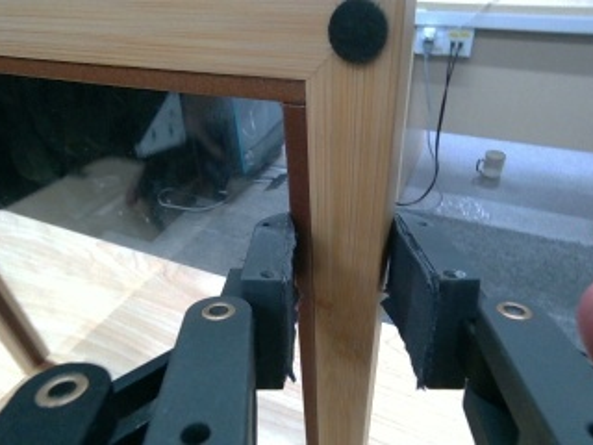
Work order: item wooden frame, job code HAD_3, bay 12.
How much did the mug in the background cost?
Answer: Can't tell from the photo.
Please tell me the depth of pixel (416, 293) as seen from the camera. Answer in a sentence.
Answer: I'd estimate 8.2 cm.
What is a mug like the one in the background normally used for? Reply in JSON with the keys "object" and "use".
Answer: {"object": "mug", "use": "holding drinks such as tea or coffee"}
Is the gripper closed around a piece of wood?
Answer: Yes, it is.
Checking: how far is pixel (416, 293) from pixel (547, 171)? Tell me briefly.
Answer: 203.1 cm
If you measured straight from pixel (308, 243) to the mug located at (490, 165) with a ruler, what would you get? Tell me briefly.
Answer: About 189.2 cm apart.
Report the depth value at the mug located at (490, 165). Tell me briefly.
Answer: Estimated at 176.2 cm.
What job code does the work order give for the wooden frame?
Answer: The job code for the wooden frame is HAD_3.
